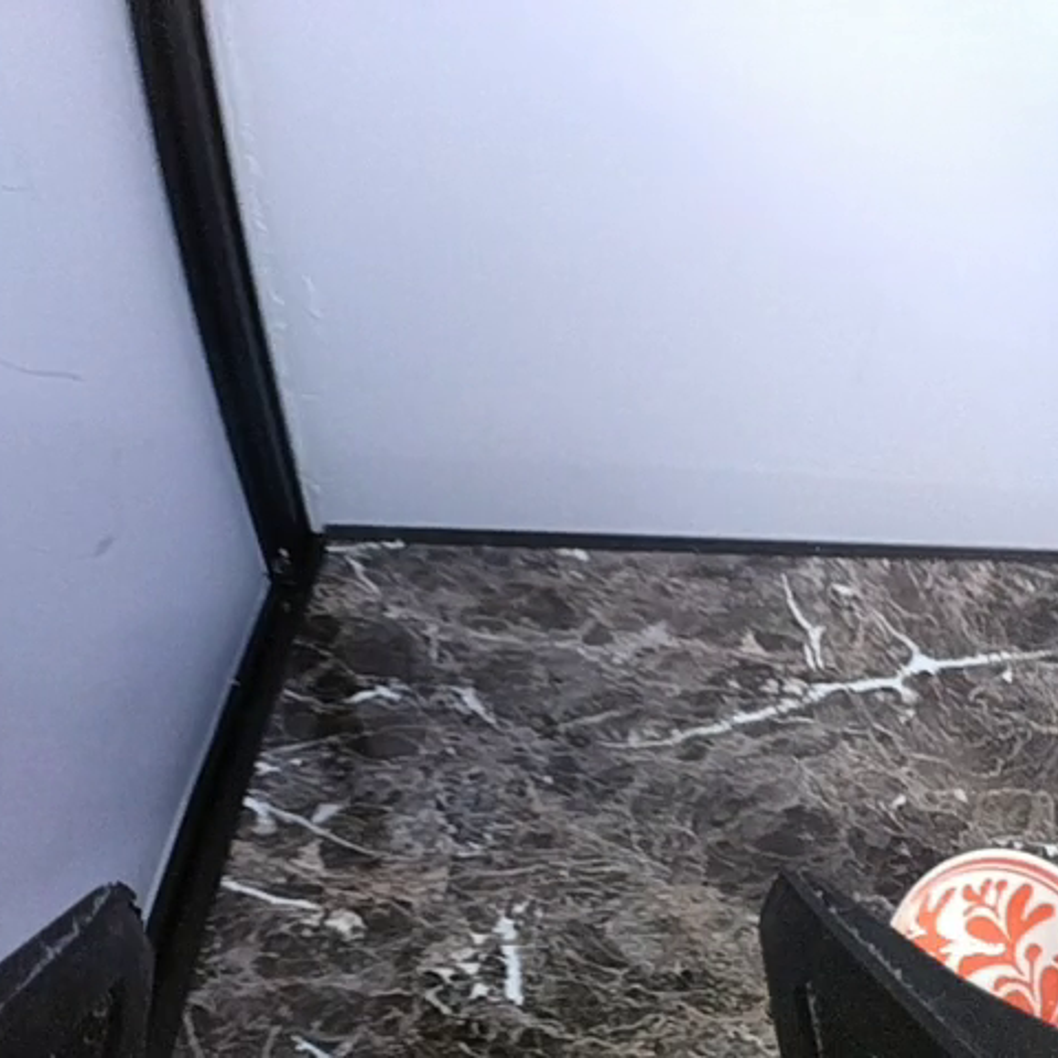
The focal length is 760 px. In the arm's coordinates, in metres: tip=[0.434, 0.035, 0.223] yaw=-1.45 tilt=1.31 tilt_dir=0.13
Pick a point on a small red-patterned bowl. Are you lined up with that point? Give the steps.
Small red-patterned bowl: pixel (1006, 920)
Spot straight below the gripper: below the image
Error right in the image: about 0.218 m
Error up in the image: about 0.034 m
Image right, in the arm's axes = (cos(yaw), sin(yaw)) = (cos(-1.45), sin(-1.45)) = (0.121, -0.993)
Image up, in the arm's axes = (-sin(yaw), cos(yaw)) = (0.993, 0.121)
Move = error right * image right + error up * image up = 0.218 * (0.121, -0.993) + 0.034 * (0.993, 0.121) = (0.060, -0.212) m
New position = tip + move = (0.434, 0.035) + (0.060, -0.212) = (0.494, -0.177) m
Distance to move = sqrt(0.060^2 + (-0.212)^2) = 0.220 m
Lined up (within 0.02 m)? 0.220 >= 0.02, so no
